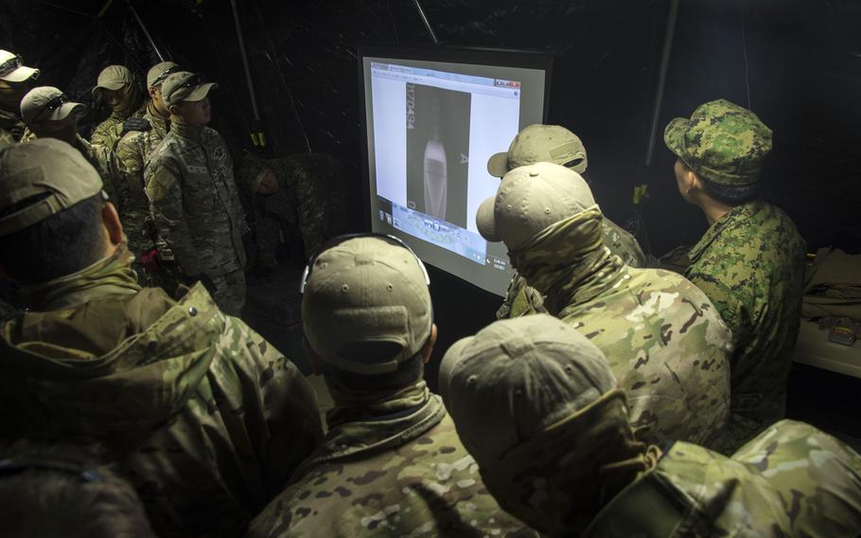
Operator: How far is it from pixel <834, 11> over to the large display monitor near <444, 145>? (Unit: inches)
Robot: 43 inches
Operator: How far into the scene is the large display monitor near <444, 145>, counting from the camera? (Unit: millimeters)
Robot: 2007 millimeters
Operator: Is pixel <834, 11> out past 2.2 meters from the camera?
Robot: No
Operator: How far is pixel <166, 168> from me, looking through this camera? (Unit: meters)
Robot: 2.33 meters
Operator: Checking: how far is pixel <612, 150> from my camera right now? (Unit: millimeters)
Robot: 2060 millimeters
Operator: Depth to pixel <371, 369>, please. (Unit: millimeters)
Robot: 974 millimeters
